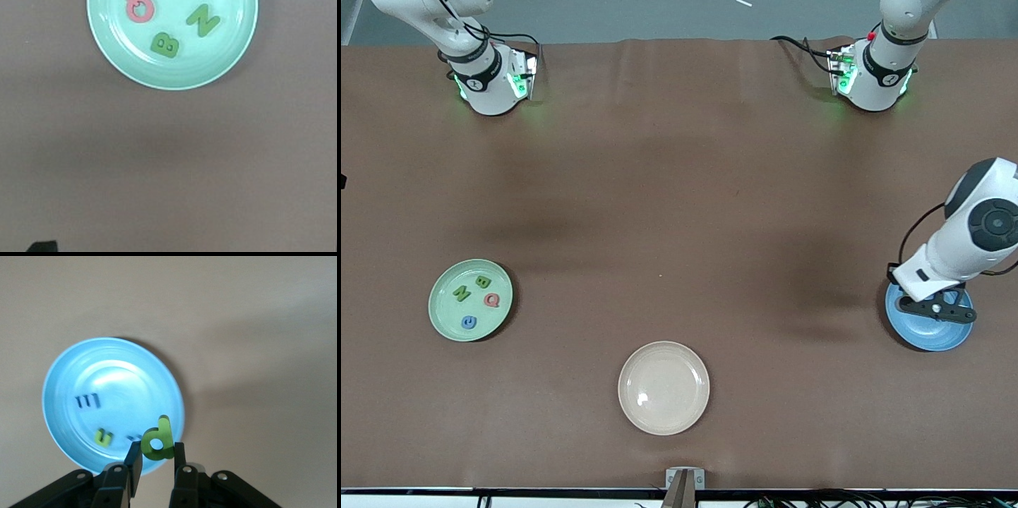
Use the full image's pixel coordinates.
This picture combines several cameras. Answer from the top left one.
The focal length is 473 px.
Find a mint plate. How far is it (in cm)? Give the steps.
Pixel: (111, 32)
Endpoints: (86, 4), (258, 4)
Span in the image = 258 - 86 = 172 px
True span: about 19.9 cm
Distance = focal length * true span / span in the image = 473 * 19.9 / 172 = 54.7 cm
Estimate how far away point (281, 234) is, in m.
0.62
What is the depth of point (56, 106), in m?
0.59
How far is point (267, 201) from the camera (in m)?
0.61
